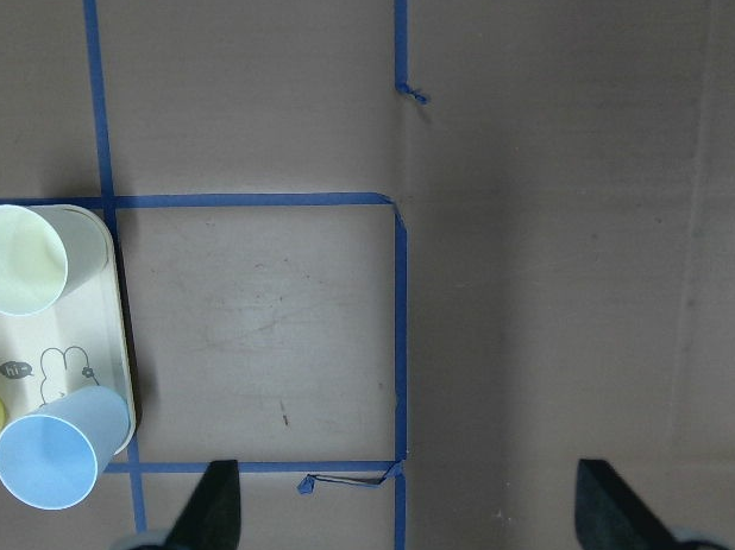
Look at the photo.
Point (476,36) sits 42.7cm from the camera.
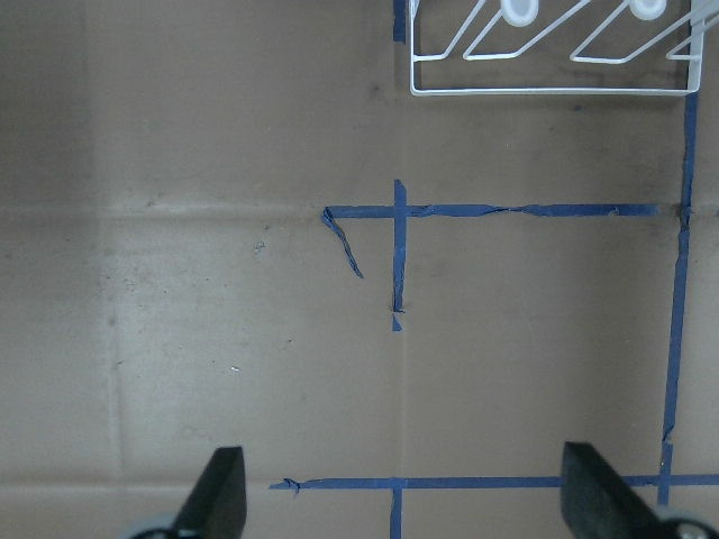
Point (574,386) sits 45.7cm from the camera.
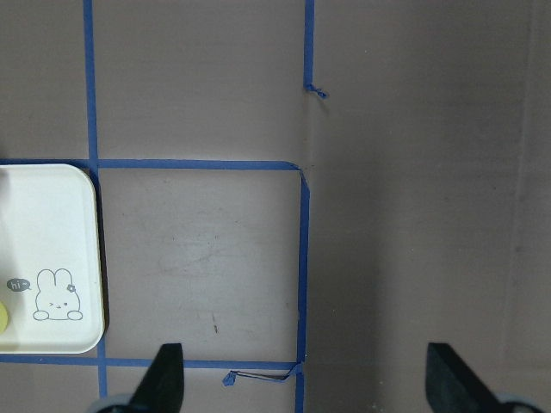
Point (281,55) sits 43.5cm from the camera.
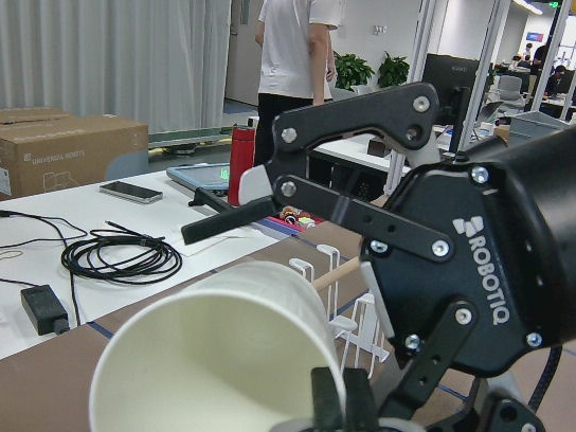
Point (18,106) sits 341.6cm from the camera.
